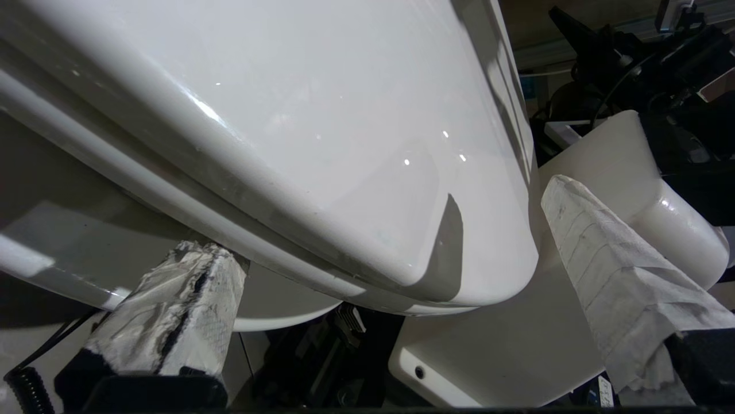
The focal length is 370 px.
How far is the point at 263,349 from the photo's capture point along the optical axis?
0.456 m

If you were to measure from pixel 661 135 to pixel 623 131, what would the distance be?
0.031 meters

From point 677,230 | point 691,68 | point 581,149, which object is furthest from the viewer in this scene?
point 691,68

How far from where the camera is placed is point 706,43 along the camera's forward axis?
484 millimetres

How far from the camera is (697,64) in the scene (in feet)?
1.622

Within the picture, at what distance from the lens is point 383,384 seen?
14.63 inches

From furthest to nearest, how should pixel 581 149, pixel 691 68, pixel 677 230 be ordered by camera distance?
pixel 691 68 > pixel 581 149 > pixel 677 230

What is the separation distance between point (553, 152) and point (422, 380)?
43.4 centimetres

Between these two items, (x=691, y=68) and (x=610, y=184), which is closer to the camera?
(x=610, y=184)

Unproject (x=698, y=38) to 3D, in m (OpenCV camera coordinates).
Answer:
(0.429, -0.225, 0.484)

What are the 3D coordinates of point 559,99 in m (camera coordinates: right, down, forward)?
(0.310, -0.181, 0.606)

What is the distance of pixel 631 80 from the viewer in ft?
1.707

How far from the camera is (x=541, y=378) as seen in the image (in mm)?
313

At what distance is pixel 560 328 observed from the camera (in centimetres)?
27.9

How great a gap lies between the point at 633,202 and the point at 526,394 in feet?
0.648

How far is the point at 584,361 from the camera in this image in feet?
0.954

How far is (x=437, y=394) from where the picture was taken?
1.118 feet

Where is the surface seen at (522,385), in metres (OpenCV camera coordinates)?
(0.134, 0.151, 0.323)

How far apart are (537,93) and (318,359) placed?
3.920ft

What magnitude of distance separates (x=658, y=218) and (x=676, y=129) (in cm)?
9.3

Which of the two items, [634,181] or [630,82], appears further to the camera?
[630,82]

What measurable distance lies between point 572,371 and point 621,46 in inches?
17.97

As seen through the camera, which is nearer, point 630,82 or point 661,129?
point 661,129
